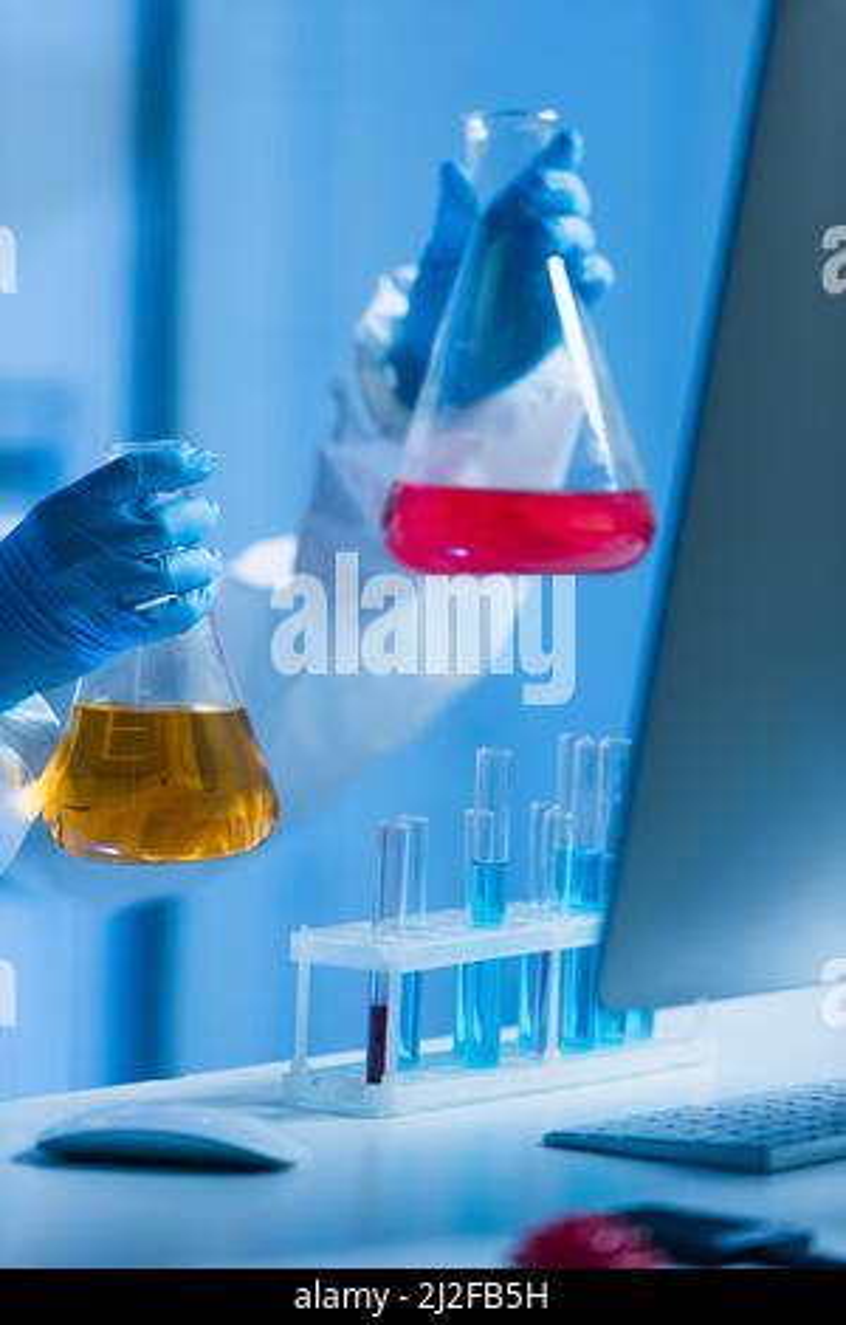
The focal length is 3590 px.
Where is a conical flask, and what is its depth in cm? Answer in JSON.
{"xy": [517, 398], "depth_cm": 150.4}
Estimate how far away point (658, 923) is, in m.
1.39
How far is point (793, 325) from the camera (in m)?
1.37
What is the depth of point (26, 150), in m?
2.56
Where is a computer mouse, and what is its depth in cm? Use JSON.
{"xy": [173, 1137], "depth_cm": 151.5}
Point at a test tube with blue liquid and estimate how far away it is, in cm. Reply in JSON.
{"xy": [486, 909], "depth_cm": 171.4}
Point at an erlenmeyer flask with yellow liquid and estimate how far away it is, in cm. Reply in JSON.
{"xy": [162, 759], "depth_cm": 165.5}
